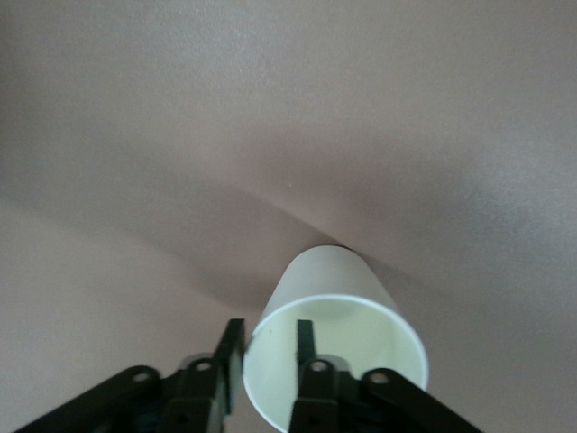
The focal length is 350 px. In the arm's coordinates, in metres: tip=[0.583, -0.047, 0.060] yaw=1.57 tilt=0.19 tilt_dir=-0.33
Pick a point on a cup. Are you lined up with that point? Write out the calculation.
Cup: at (327, 288)
Spot straight below the gripper: (270, 346)
Error right in the image ≈ 0.027 m
Error up in the image ≈ 0.037 m
Image right, in the arm's axes = (cos(yaw), sin(yaw)) = (cos(1.57), sin(1.57)) = (0.001, 1.000)
Image up, in the arm's axes = (-sin(yaw), cos(yaw)) = (-1.000, 0.001)
Move = error right · image right + error up · image up = 0.027 · (0.001, 1.000) + 0.037 · (-1.000, 0.001) = (-0.037, 0.027) m
Goal = tip + move = (0.583, -0.047) + (-0.037, 0.027) = (0.546, -0.020) m
Length of the move = √((-0.037)² + 0.027²) = 0.046 m
Lined up (within 0.02 m)? 0.046 ≥ 0.02, so no
